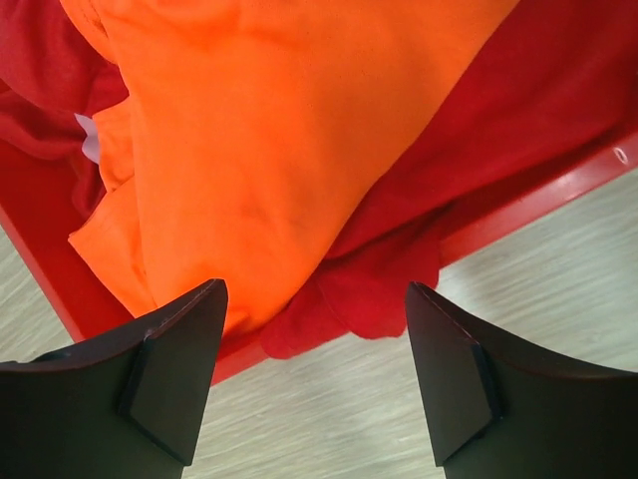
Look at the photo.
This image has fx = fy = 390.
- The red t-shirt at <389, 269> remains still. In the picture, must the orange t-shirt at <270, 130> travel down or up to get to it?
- Down.
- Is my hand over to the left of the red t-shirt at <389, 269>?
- Yes.
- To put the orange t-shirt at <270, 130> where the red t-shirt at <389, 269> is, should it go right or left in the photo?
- Right.
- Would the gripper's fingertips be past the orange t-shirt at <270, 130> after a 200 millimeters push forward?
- Yes.
